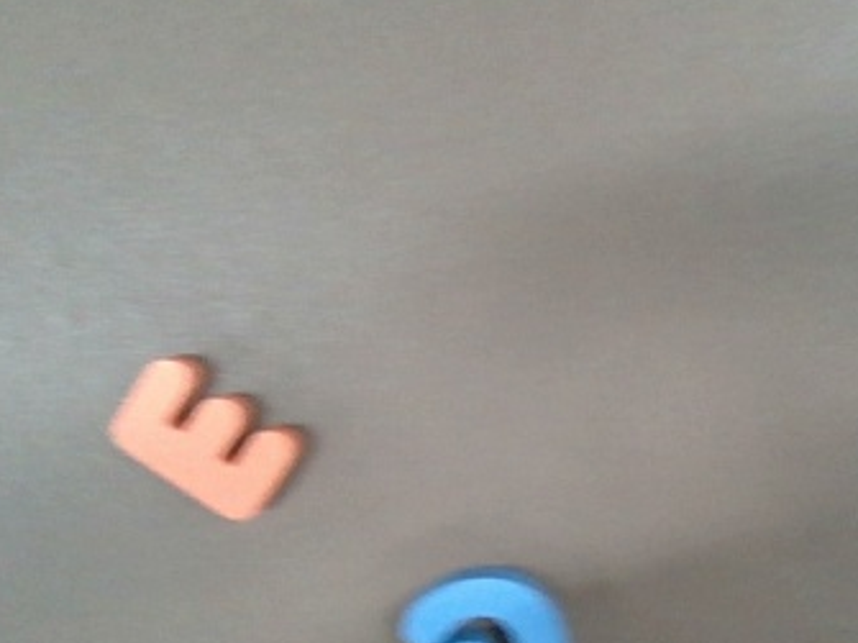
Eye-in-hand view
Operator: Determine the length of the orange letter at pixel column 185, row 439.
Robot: 0.033 meters.
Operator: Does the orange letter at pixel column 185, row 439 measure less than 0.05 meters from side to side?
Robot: Yes.
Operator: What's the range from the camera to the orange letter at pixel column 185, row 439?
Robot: 0.190 meters.
